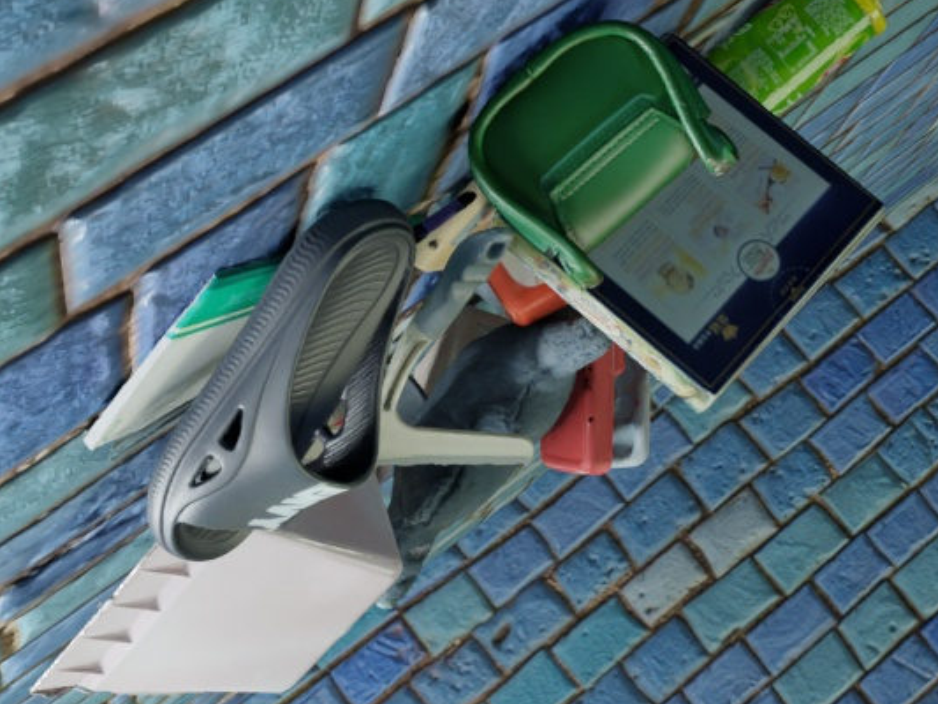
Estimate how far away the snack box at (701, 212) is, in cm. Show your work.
Edge pixels: (517, 73), (793, 311)
Real size ≈ 23.2 cm
Apparent size = sqrt((793 - 517)^2 + (311 - 73)^2) = 364 px
Focal length ≈ 1610 px
Distance = focal length * real size / apparent size = 1610 * 23.2 / 364 = 102.6 cm
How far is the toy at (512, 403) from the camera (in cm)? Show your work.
Edge pixels: (587, 321), (384, 605)
Real size ≈ 26.6 cm
Apparent size = sqrt((587 - 384)^2 + (605 - 321)^2) = 349 px
Distance = focal length * real size / apparent size = 1610 * 26.6 / 349 = 122.7 cm
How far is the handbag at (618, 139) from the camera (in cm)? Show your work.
Edge pixels: (507, 223), (684, 67)
Real size ≈ 13.3 cm
Apparent size = sqrt((684 - 507)^2 + (223 - 67)^2) = 236 px
Distance = focal length * real size / apparent size = 1610 * 13.3 / 236 = 90.7 cm
